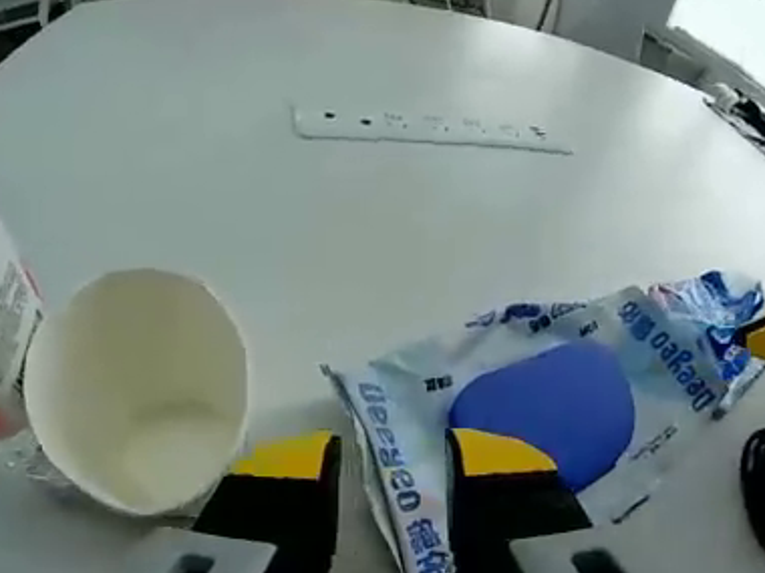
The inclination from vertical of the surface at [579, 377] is 89°.
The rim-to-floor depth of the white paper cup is 3.1 inches.
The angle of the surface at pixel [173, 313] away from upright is 13°.
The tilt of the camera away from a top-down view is 42°.
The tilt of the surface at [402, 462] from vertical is 85°.
